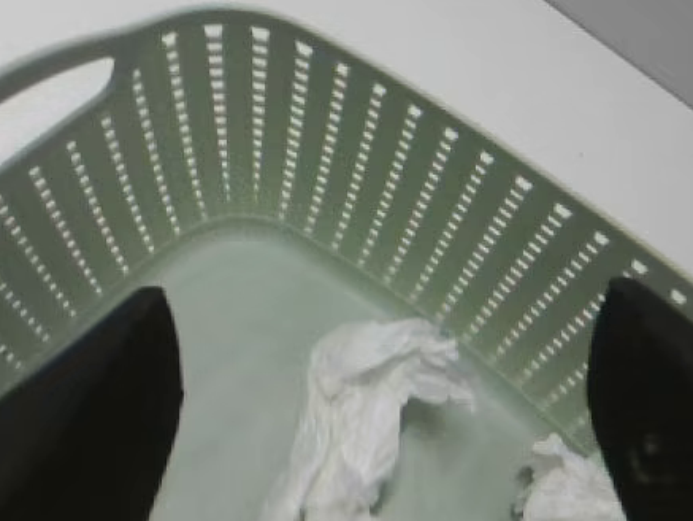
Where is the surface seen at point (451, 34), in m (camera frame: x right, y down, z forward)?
(0.044, -0.096, 0.322)

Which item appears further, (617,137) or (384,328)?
(617,137)

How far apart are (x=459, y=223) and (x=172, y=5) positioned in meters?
0.166

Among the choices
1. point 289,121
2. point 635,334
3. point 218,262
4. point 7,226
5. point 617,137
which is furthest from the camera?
point 617,137

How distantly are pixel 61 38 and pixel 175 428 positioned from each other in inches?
8.63

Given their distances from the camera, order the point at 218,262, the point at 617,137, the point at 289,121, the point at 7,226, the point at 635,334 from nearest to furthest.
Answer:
the point at 635,334
the point at 7,226
the point at 289,121
the point at 218,262
the point at 617,137

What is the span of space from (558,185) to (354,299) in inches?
3.71

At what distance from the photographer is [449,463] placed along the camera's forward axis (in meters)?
0.237

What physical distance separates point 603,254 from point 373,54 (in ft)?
0.524

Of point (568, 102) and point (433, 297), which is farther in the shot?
point (568, 102)

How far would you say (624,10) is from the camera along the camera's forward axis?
0.312 m

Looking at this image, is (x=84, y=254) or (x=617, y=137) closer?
(x=84, y=254)

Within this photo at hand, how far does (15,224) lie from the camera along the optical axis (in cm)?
19.5

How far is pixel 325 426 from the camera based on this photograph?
236mm

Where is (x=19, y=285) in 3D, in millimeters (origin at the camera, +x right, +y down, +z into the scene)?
(-84, 6, 209)

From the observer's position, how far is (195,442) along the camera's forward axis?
0.233 metres

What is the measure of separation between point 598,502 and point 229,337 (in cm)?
11.6

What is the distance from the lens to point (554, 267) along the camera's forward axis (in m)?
0.202

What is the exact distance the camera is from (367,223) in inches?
9.43

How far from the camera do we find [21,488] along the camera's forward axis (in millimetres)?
77

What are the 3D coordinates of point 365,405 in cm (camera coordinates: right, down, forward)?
(0.6, 4.2, 23.4)

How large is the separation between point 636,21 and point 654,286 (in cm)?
17.3

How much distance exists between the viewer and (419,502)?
0.231 meters
